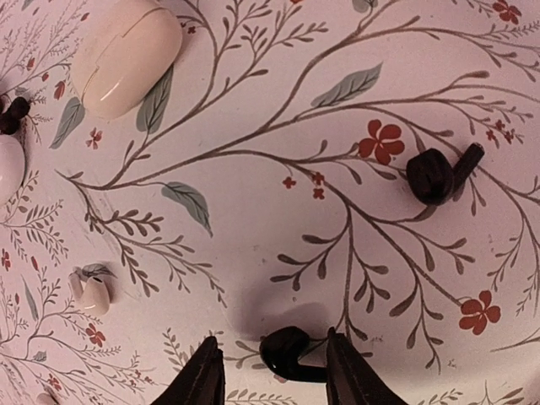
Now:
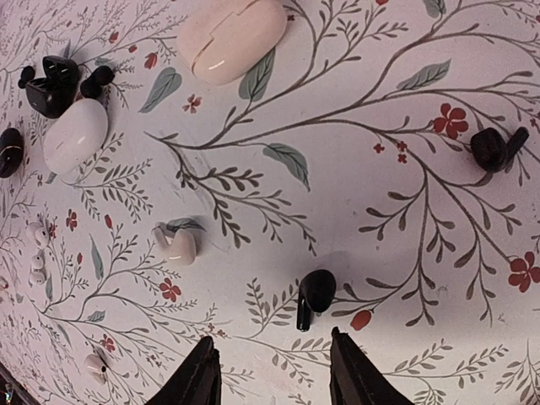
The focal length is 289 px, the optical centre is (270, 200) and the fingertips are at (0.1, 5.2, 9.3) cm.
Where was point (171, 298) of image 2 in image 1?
[98, 343]
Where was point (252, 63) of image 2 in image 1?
[146, 89]
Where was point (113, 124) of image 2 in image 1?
[30, 160]
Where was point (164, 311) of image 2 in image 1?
[94, 355]
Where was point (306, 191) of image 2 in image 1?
[209, 237]
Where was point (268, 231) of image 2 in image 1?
[175, 280]
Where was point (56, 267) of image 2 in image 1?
[0, 306]
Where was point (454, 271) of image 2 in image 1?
[390, 320]
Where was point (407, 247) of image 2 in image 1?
[330, 297]
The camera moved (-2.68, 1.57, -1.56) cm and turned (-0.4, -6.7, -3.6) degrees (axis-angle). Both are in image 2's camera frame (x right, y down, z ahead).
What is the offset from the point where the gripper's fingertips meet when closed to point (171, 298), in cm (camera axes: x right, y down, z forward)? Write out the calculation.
Match in image 1: (98, 343)
Lens distortion: too large to triangulate
Depth by eye ~ 14.9 cm
Right of the camera ~ -5.6 cm
Down from the camera ~ 5.5 cm
Offset = (right, down, depth) - fingertips = (-5.6, 5.5, 14.9) - (0.1, 5.2, 9.3) = (-5.7, 0.3, 5.6) cm
If I closed now, would that point be between the fingertips? no
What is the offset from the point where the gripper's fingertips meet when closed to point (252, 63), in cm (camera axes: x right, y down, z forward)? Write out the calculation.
Match in image 1: (146, 89)
Lens distortion: too large to triangulate
Depth by eye ~ 12.1 cm
Right of the camera ~ -0.8 cm
Down from the camera ~ -6.2 cm
Offset = (right, down, depth) - fingertips = (-0.8, -6.2, 12.1) - (0.1, 5.2, 9.3) = (-0.9, -11.4, 2.8) cm
If I closed now, would that point be between the fingertips? no
